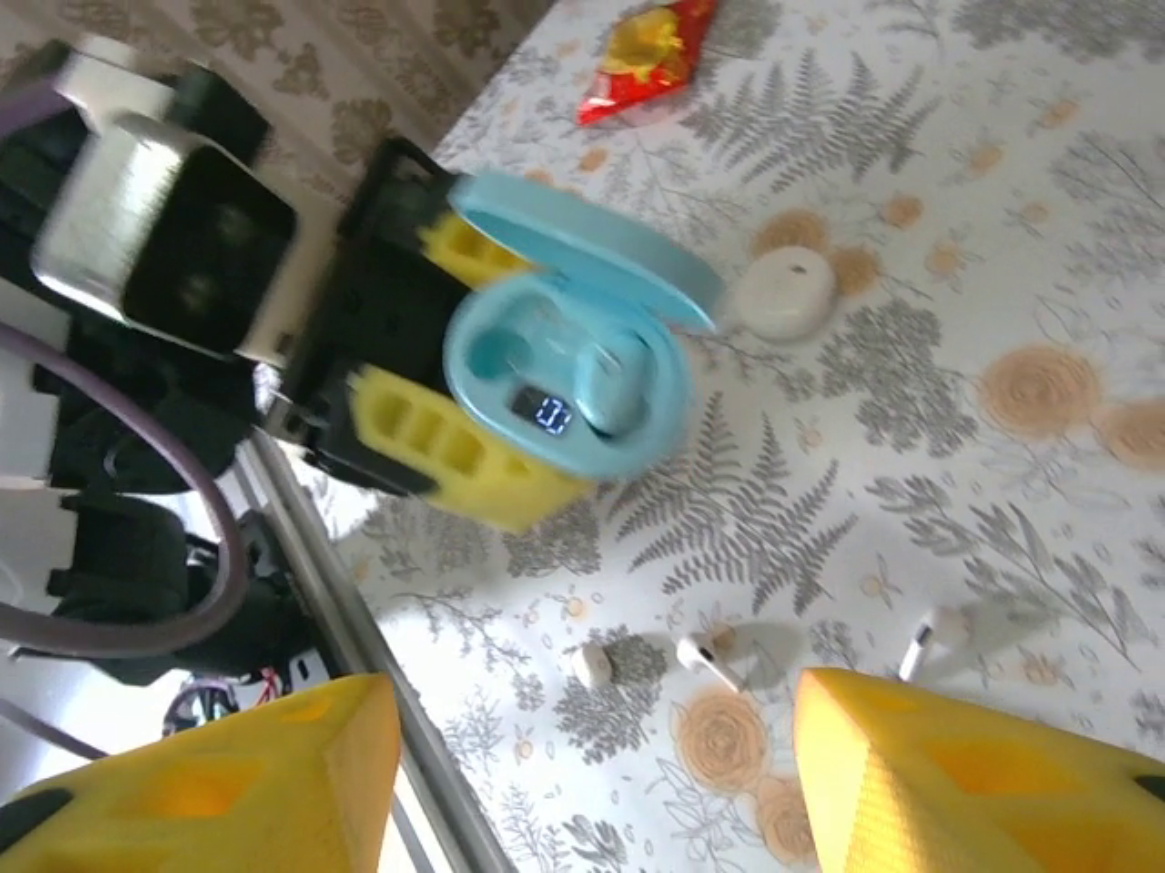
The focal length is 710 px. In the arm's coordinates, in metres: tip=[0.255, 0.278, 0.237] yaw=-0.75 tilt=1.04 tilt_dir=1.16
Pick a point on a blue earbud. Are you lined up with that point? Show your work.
Blue earbud: pixel (612, 371)
Spot straight below the gripper: (893, 780)
Error right in the picture ~ -0.009 m
Error up in the picture ~ 0.072 m
Picture right, in the arm's axes = (cos(yaw), sin(yaw)) = (cos(-0.75), sin(-0.75)) = (0.732, -0.682)
Picture up, in the arm's axes = (-sin(yaw), cos(yaw)) = (0.682, 0.732)
Move = error right * picture right + error up * picture up = -0.009 * (0.732, -0.682) + 0.072 * (0.682, 0.732) = (0.043, 0.059) m
New position = tip + move = (0.255, 0.278) + (0.043, 0.059) = (0.298, 0.337) m
Length of the move = sqrt(0.043**2 + 0.059**2) = 0.073 m
Lined up (within 0.02 m)? 0.073 >= 0.02, so no
